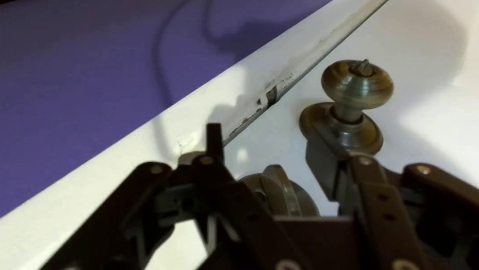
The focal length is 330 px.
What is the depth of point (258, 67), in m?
0.320
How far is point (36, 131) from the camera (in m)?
0.270
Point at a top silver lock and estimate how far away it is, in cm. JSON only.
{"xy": [281, 194], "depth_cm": 19.6}
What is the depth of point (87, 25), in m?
0.407
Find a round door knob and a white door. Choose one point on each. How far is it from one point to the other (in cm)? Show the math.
Round door knob: at (355, 87), depth ~ 23.9 cm
White door: at (437, 127), depth ~ 29.2 cm
Offset in the image plane ~ 10.3 cm
Depth offset = 29.2 - 23.9 = 5.3 cm
Distance = sqrt(offset in the image plane**2 + depth offset**2) = sqrt(10.3**2 + 5.3**2) = 11.6 cm
